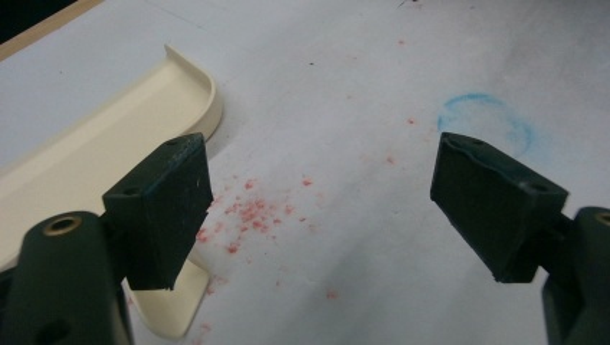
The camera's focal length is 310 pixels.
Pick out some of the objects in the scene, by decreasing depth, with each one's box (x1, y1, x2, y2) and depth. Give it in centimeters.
cream plastic dustpan: [0, 46, 223, 338], 20.2 cm
red crumb: [196, 227, 209, 243], 16.1 cm

